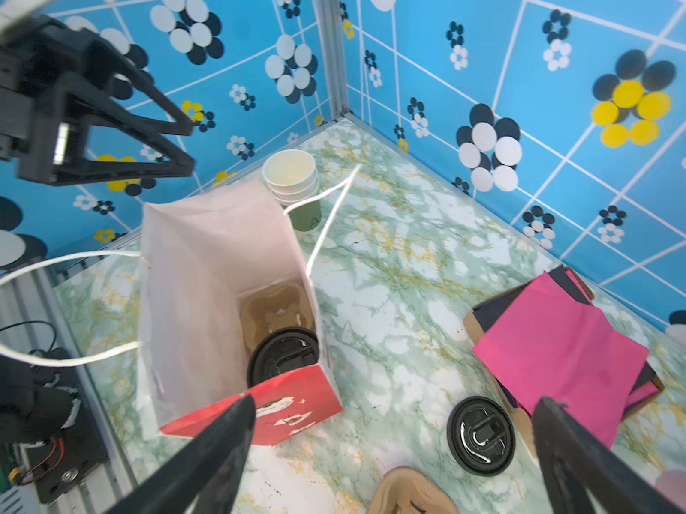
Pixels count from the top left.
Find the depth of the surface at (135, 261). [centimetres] 63.0 centimetres
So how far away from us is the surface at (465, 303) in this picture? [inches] 19.6 inches
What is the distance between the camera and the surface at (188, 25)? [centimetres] 56.4 centimetres
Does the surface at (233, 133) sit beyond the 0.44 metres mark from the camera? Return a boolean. true
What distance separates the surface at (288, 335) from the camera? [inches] 13.6 inches
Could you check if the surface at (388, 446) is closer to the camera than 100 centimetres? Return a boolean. true
